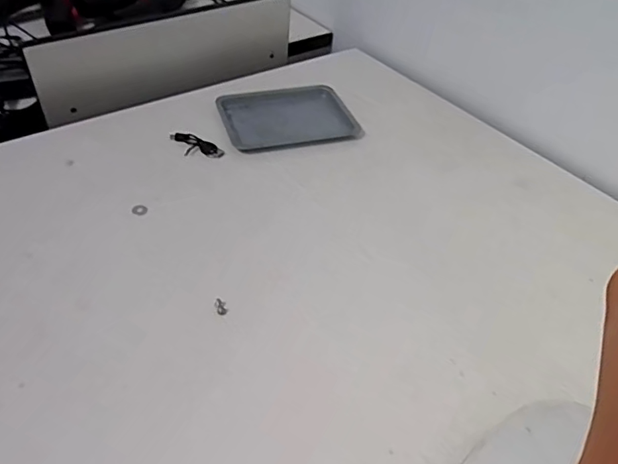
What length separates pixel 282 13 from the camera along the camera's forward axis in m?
0.80

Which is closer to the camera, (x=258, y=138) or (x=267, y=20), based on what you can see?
(x=258, y=138)

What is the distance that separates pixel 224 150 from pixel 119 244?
0.19 meters

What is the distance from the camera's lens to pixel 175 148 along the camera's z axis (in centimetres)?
60.9

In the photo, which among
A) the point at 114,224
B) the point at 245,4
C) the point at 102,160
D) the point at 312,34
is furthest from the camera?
the point at 312,34

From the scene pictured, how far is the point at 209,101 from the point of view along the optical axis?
26.95 inches

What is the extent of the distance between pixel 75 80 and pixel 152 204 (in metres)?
0.24

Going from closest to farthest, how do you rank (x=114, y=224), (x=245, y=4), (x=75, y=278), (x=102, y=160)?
(x=75, y=278)
(x=114, y=224)
(x=102, y=160)
(x=245, y=4)

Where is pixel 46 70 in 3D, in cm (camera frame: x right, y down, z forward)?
(-31.8, -19.6, 61.9)

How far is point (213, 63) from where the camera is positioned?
77.7 centimetres

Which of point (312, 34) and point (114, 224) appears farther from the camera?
point (312, 34)

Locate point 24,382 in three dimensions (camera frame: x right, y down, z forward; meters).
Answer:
(-0.218, 0.115, 0.391)

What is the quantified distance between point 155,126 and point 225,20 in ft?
0.71

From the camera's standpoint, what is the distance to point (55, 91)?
0.65 m

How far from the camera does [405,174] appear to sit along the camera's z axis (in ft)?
1.96

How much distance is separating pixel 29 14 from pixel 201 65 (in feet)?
1.13

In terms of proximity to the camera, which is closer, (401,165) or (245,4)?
(401,165)

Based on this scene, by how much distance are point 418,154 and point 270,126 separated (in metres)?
0.19

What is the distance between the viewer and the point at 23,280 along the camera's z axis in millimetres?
457

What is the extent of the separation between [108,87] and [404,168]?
40.9 cm

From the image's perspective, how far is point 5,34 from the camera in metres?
0.75

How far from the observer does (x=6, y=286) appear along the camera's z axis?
1.475ft

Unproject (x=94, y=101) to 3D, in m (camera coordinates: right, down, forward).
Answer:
(-0.288, -0.175, 0.688)
